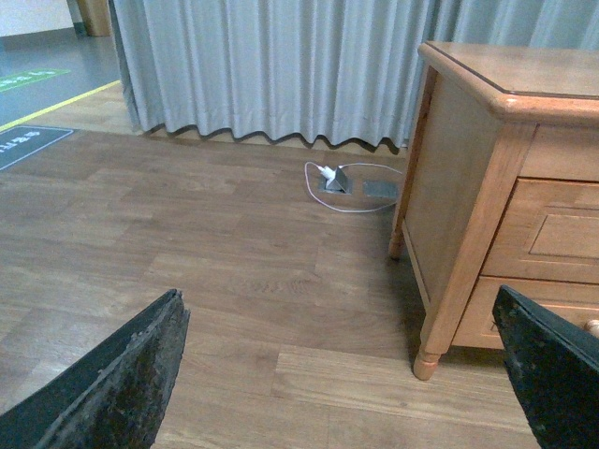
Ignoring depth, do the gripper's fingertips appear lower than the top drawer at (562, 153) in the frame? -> Yes.
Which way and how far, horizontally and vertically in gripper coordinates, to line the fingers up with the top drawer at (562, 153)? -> The gripper should go 283 millimetres to the right and 65 millimetres down.
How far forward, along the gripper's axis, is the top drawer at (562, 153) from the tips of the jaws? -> Still 318 millimetres.
